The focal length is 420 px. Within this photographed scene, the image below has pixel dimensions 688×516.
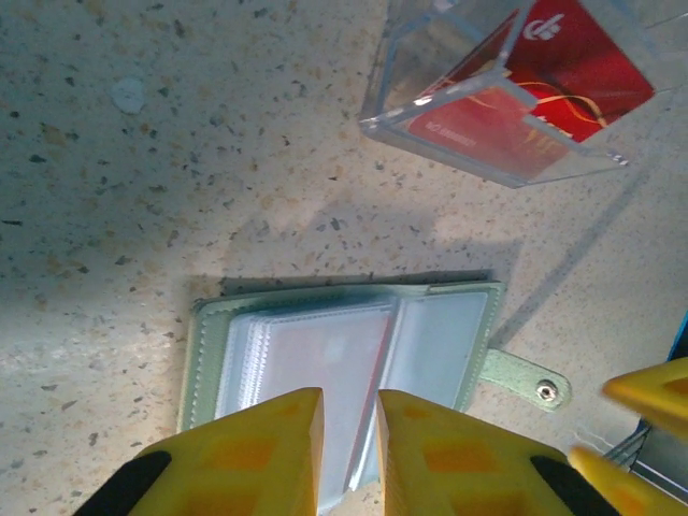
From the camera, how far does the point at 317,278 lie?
14.9 cm

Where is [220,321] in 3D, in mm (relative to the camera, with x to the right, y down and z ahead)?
(-36, 19, 122)

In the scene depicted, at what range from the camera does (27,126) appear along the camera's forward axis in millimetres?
88

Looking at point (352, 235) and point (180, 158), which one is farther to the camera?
point (352, 235)

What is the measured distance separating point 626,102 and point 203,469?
0.588 feet

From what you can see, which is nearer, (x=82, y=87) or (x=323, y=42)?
(x=82, y=87)

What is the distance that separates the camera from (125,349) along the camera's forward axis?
0.116 metres

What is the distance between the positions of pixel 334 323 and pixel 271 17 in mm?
93

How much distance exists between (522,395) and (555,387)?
1.8cm

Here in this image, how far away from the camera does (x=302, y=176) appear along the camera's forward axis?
0.132 metres

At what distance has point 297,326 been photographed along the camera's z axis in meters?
0.133

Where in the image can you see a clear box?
[505,97]

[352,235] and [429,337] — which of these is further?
[429,337]

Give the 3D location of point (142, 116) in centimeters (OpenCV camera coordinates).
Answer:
(-4.9, -3.4, 10.0)

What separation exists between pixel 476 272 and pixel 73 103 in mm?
177

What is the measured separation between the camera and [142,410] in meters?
0.124

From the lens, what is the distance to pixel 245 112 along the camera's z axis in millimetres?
115

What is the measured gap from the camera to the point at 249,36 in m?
0.109
